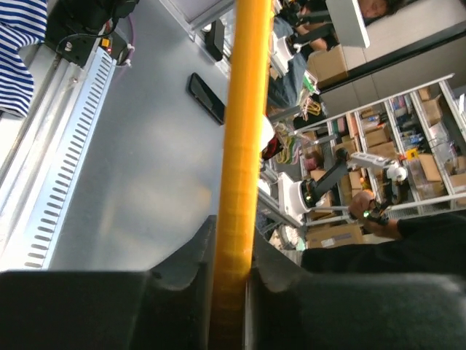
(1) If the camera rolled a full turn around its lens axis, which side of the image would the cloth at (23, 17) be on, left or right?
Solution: Left
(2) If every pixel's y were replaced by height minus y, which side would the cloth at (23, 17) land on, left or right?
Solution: Left
